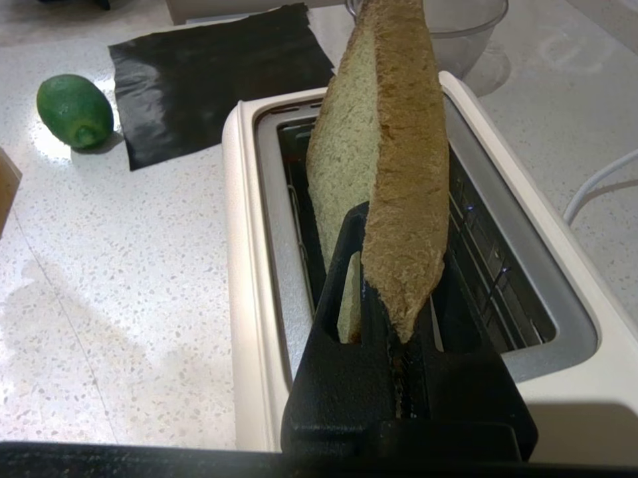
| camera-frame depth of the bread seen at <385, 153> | 3.8 inches |
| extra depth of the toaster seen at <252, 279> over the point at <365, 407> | 2.8 inches |
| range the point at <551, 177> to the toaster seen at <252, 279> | 13.8 inches |
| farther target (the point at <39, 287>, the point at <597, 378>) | the point at <39, 287> |
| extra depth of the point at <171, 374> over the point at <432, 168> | 8.0 inches |
